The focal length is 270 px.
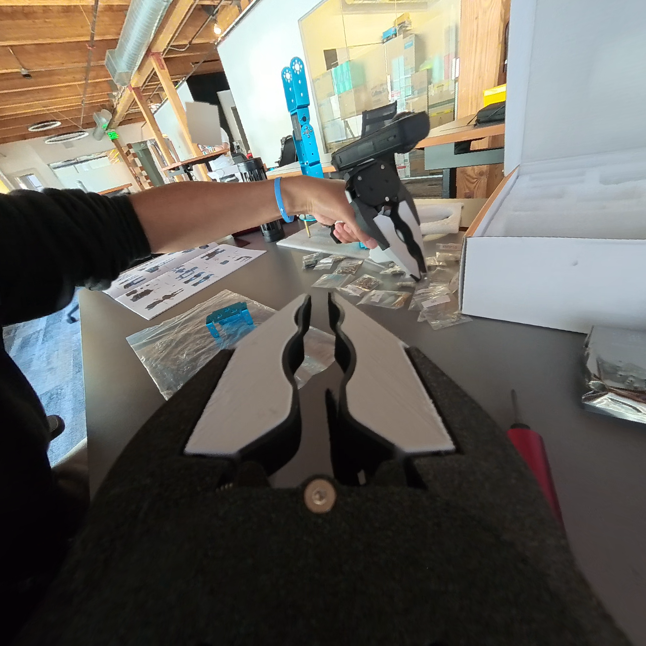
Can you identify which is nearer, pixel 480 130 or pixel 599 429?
pixel 599 429

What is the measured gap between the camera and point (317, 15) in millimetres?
4067

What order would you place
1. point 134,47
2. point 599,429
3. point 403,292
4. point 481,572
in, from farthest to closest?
point 134,47 > point 403,292 > point 599,429 > point 481,572

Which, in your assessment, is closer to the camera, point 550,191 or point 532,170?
point 550,191

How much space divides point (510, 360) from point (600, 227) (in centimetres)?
16.9

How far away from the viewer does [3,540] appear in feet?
0.658

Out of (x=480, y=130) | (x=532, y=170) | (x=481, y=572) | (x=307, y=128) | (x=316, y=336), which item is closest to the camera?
(x=481, y=572)

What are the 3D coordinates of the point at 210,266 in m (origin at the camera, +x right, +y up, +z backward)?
(-0.262, 0.132, -0.633)

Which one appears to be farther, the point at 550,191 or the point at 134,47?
the point at 134,47

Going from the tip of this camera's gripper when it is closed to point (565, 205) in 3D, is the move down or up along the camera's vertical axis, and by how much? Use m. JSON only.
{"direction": "up", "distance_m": 0.110}

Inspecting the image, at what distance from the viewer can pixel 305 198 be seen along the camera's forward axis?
0.383 metres

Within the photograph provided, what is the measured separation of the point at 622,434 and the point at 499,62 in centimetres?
268.0

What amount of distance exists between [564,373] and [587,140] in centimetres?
34.4

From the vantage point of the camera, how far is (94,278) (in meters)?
0.361

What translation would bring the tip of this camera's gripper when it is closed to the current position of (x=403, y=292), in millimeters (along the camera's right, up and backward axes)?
(104, 24, -195)

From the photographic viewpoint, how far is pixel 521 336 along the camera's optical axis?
250 millimetres

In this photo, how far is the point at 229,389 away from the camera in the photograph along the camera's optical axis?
79 millimetres

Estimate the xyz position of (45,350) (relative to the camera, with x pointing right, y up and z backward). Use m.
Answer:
(-2.423, -0.236, -2.365)

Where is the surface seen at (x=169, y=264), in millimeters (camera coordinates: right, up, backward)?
(-393, 149, -693)

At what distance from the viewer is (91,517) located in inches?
2.05

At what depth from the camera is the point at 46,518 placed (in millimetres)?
234

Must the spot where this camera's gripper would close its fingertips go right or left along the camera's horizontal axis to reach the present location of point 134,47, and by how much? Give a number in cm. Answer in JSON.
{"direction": "left", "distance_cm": 314.7}

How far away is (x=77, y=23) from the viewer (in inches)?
163.58

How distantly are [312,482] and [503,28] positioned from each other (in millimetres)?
2823

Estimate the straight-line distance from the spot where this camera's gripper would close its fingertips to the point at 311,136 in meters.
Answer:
0.489

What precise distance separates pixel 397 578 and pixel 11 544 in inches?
12.67

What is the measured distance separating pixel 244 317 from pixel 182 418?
0.328m
